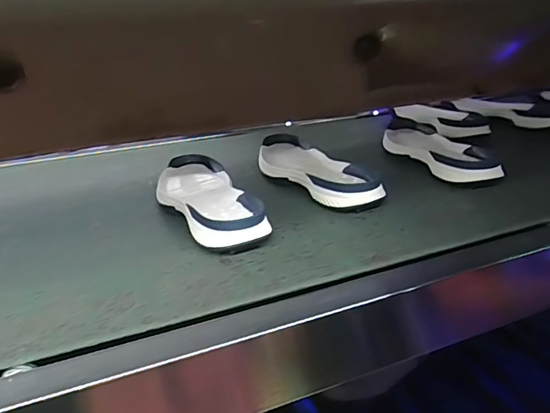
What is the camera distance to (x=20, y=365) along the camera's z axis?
0.405 m

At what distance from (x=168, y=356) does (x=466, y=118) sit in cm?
101.0

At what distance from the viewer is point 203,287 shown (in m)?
0.502

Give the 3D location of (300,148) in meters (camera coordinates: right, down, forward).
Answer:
(0.052, -0.116, 0.908)

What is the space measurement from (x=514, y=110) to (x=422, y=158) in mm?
544

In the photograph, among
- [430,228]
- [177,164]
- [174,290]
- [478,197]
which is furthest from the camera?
[177,164]

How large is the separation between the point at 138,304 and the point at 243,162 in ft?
1.709

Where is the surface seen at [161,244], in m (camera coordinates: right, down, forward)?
(-0.148, 0.049, 0.596)

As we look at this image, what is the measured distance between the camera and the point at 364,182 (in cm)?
72.3

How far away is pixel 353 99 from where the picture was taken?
10.15 inches

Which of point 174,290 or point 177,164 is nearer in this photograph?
point 174,290

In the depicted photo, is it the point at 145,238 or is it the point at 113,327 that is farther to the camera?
the point at 145,238

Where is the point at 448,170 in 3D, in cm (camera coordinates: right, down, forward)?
(29.9, -6.3, 78.4)

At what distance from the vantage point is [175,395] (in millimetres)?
821

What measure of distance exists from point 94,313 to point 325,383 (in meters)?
0.521

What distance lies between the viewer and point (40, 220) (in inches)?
27.10

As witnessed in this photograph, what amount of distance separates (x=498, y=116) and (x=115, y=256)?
43.20 inches

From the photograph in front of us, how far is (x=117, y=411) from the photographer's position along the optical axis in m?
0.788

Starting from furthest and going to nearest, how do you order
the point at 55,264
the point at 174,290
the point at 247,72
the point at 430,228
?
1. the point at 430,228
2. the point at 55,264
3. the point at 174,290
4. the point at 247,72

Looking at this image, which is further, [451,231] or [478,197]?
[478,197]

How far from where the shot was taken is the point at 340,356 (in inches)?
32.98

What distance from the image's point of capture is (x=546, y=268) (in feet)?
3.407

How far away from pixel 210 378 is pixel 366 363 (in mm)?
289
